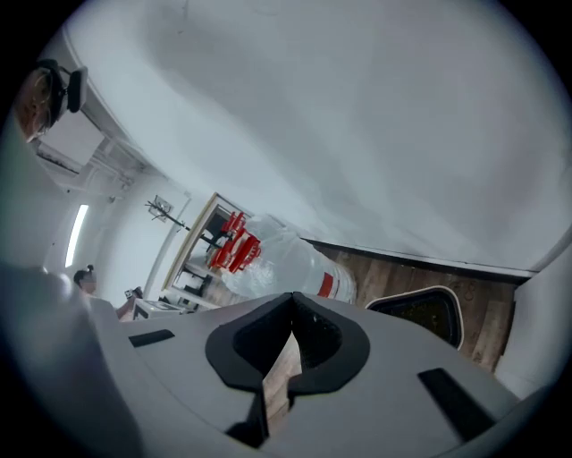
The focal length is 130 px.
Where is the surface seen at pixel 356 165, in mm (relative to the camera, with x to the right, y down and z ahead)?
(128, -116, 226)

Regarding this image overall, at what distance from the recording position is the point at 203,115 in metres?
0.26

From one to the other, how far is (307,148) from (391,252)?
1.479ft

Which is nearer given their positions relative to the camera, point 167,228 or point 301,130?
point 301,130

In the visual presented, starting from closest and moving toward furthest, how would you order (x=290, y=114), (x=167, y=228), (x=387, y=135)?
(x=387, y=135)
(x=290, y=114)
(x=167, y=228)

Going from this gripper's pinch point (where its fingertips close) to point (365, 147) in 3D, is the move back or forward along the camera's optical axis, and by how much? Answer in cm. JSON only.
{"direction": "forward", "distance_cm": 7.7}

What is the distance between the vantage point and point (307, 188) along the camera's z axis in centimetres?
37.6

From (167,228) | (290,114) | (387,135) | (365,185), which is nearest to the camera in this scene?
(387,135)

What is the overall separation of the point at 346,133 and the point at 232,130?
0.27 meters

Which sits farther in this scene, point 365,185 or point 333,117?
point 365,185

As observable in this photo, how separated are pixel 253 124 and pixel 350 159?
212 millimetres

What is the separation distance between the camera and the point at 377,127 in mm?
144

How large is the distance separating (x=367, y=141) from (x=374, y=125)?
30 mm

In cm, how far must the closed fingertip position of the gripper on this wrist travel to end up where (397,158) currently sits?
24.8

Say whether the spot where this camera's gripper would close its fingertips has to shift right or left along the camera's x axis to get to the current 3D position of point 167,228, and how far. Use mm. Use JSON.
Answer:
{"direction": "left", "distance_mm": 2860}

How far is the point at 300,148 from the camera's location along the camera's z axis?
0.835 feet

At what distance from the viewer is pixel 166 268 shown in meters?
2.64

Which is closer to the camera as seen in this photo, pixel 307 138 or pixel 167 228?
pixel 307 138

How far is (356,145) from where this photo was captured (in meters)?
0.19

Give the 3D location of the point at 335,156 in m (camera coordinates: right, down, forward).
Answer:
(0.091, -0.135, 0.233)

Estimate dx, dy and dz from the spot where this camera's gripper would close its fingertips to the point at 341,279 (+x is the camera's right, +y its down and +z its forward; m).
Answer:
(0.214, 0.150, 0.374)

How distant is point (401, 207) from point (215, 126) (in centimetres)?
49.7

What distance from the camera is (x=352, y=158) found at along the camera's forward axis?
21.9 centimetres

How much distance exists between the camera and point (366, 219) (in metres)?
0.36

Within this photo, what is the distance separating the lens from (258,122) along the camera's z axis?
233 mm

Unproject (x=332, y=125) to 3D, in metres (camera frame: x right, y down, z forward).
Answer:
(0.071, -0.160, 0.179)
